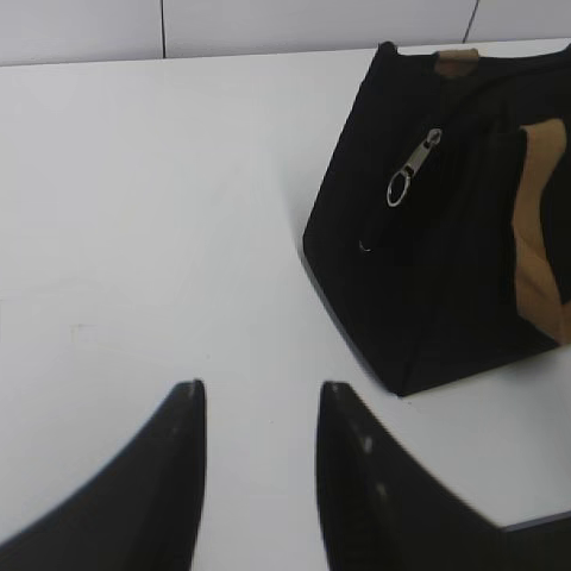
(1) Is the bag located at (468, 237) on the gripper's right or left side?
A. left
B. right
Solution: B
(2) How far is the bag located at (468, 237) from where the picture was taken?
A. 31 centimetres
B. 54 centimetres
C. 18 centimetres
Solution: A
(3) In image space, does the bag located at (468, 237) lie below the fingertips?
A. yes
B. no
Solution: B
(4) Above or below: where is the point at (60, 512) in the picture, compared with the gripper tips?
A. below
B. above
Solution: A
